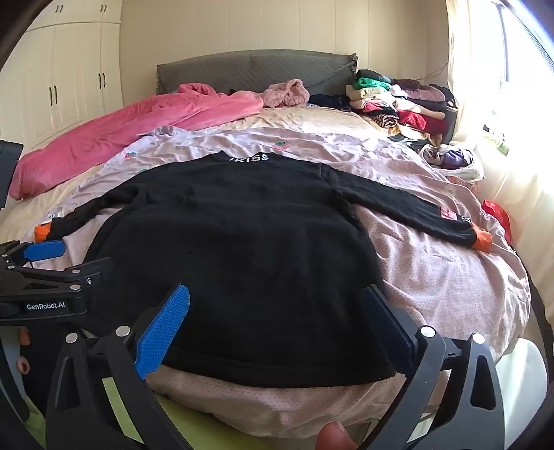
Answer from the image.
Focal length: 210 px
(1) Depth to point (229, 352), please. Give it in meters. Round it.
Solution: 0.18 meters.
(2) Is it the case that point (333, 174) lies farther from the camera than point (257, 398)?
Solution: Yes.
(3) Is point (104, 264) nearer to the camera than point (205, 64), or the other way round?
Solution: Point (104, 264).
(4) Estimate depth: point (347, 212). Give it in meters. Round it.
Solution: 0.31 meters.
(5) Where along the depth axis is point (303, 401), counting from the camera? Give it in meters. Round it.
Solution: 0.16 meters.
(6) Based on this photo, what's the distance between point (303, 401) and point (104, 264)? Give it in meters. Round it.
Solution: 0.22 meters.
